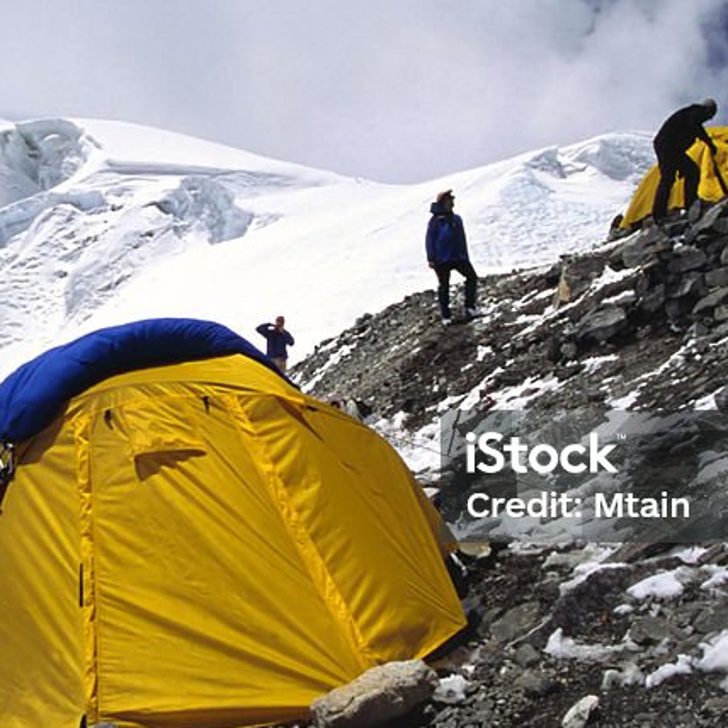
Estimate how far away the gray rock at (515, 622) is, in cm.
407.8
